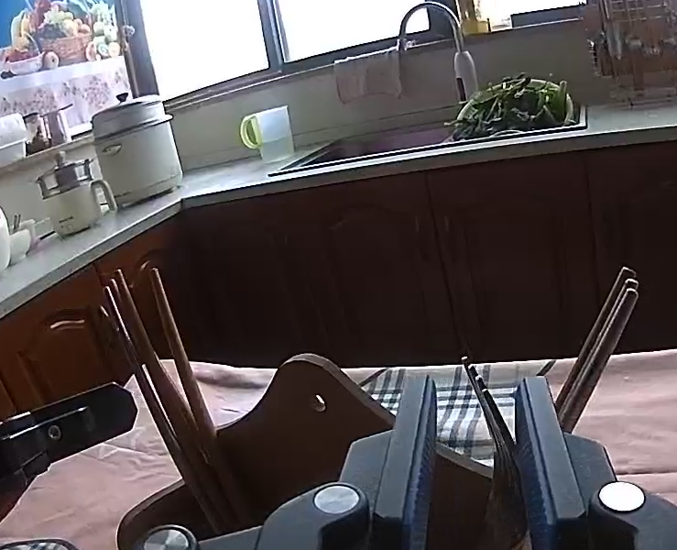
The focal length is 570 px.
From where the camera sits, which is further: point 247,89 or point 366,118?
point 247,89

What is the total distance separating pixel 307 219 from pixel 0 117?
1.150 metres

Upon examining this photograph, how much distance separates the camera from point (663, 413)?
34.3 cm

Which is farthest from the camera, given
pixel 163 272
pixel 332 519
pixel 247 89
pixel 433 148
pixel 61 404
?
pixel 247 89

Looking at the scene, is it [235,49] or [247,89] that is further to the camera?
[235,49]

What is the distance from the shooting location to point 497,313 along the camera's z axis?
4.248ft

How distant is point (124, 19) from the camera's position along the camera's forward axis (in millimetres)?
2190

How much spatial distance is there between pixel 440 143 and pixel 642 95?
0.579 m

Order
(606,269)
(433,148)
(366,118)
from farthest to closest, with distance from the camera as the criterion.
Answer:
(366,118)
(433,148)
(606,269)

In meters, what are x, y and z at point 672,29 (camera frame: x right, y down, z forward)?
(0.836, -0.640, 1.168)

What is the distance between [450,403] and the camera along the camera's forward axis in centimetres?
43.9

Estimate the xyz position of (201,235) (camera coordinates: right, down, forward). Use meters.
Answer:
(-0.389, -0.106, 1.555)

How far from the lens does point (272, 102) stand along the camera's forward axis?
1927 mm

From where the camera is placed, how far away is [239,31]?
2.084 metres

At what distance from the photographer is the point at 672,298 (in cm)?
109.6

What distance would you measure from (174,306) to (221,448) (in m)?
1.330

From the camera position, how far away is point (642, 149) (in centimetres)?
100.2

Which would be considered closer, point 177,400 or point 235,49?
point 177,400

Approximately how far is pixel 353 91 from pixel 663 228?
108.9cm

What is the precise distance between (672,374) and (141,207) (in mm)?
1464

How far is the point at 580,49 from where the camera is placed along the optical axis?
55.83 inches

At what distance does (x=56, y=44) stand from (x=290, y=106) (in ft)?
3.297

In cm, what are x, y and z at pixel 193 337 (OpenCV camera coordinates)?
(-41.1, 17.5, 154.7)
